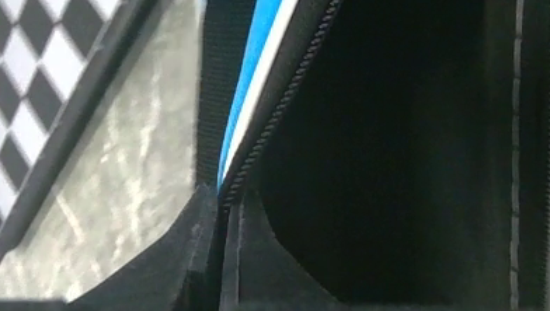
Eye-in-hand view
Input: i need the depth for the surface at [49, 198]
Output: Approx. 45.7 cm
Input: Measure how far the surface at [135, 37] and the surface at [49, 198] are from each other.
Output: Approx. 17.1 cm
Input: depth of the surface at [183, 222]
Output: Approx. 11.6 cm
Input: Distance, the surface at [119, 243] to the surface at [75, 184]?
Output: Approx. 5.8 cm
